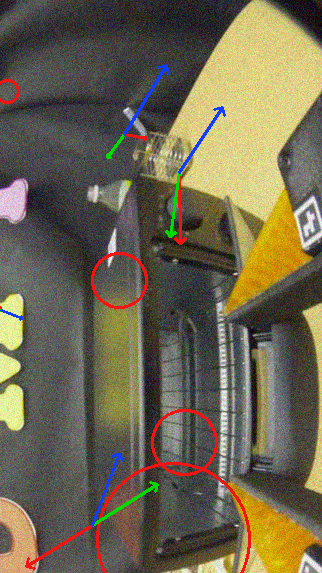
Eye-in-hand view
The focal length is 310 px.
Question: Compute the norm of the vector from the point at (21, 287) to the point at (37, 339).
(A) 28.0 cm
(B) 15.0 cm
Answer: B

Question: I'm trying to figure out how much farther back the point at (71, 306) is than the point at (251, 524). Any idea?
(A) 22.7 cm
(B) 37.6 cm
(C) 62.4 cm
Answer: C

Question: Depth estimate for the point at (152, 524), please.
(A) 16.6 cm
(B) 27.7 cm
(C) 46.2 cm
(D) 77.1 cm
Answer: A

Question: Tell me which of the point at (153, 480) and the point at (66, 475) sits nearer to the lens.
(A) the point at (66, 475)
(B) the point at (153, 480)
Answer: B

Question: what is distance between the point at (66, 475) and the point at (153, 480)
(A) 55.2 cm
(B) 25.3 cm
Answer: A

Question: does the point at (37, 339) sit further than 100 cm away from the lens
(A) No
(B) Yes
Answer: A

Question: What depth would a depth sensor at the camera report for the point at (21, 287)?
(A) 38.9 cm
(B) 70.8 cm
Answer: B

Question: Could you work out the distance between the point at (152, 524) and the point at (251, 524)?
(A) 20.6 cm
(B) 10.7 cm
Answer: B

